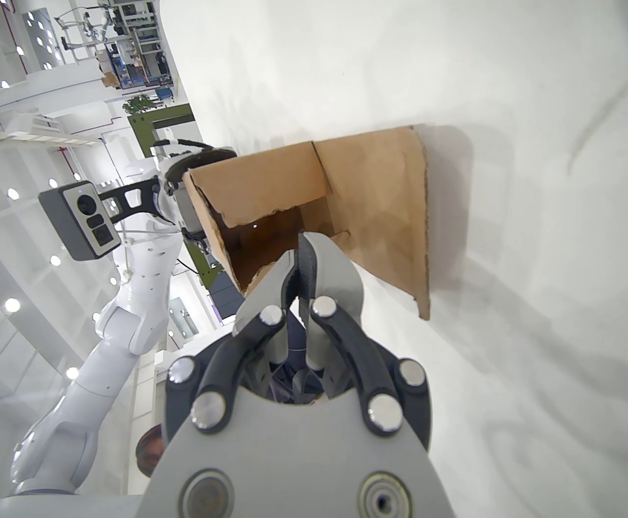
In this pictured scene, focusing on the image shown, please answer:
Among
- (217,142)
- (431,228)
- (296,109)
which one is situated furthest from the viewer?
(217,142)

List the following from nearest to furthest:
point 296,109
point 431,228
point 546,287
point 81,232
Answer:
point 546,287 < point 431,228 < point 296,109 < point 81,232

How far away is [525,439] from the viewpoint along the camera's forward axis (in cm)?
8.6

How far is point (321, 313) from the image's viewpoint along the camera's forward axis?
0.256 ft

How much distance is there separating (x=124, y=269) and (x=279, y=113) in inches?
14.14

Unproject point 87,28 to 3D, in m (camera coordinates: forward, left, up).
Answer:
(3.233, 3.528, 3.464)

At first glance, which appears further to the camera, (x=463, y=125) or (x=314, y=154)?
(x=314, y=154)

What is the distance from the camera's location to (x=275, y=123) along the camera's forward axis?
18.4cm

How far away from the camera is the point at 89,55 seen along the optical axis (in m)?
3.554

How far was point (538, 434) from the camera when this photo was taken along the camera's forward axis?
0.080 meters

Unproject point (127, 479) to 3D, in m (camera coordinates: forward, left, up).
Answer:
(3.452, 3.080, -4.057)

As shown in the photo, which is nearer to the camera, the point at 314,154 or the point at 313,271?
the point at 313,271

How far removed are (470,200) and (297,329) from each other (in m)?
0.694

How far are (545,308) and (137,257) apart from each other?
43.5 centimetres

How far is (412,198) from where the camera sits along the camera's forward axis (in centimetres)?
8.9

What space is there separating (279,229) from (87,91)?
610.3 centimetres

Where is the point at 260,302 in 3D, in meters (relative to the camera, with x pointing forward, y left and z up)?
(0.091, 0.019, -0.023)

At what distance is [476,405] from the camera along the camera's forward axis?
10.7cm

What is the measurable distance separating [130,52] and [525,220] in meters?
5.731

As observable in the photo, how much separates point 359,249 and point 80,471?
648mm

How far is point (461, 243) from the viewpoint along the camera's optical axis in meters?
0.083

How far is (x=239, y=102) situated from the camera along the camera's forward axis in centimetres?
23.6

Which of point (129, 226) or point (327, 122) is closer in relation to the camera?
point (327, 122)
